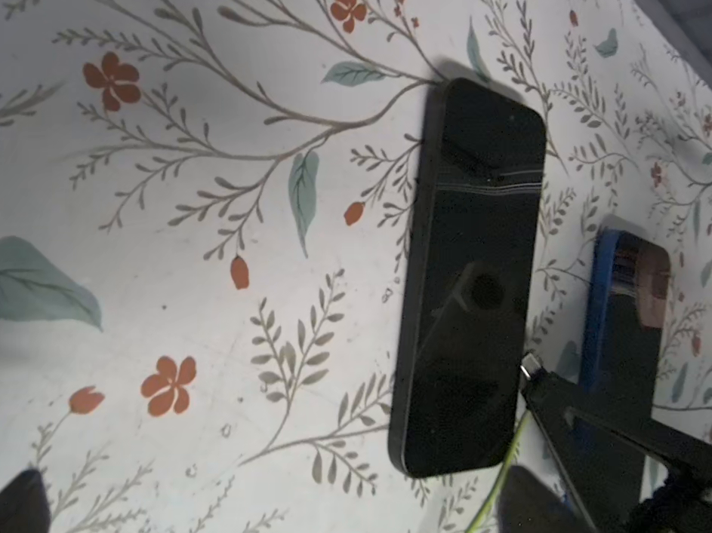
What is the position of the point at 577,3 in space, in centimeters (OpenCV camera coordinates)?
(11.5, -13.1, 27.9)

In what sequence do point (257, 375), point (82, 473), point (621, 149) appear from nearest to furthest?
point (82, 473), point (257, 375), point (621, 149)

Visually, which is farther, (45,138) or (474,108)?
(474,108)

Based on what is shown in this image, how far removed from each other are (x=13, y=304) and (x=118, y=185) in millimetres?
38

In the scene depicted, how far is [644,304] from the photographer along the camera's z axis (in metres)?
0.325

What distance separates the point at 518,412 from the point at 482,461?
3.4cm

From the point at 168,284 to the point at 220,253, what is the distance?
18 millimetres

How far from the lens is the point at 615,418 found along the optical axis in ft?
0.764

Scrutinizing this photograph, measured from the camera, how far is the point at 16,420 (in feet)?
0.384

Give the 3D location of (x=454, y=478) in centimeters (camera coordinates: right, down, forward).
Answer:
(3.9, 8.2, 23.6)

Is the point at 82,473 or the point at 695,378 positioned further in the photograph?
the point at 695,378

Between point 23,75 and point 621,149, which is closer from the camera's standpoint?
point 23,75

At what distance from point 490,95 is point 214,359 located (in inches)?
6.08

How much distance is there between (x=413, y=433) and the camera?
0.209 metres

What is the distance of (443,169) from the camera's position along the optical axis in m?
0.206

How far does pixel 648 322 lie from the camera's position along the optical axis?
1.085 feet

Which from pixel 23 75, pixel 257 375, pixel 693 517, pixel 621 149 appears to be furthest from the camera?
pixel 621 149

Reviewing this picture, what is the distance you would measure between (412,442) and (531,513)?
11.7 cm

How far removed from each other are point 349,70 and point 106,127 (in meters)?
0.090

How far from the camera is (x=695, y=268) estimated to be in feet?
1.318

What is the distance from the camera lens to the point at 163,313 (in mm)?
140

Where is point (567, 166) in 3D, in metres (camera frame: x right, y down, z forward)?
(0.106, -0.050, 0.282)

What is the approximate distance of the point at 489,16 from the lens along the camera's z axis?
23.0 cm
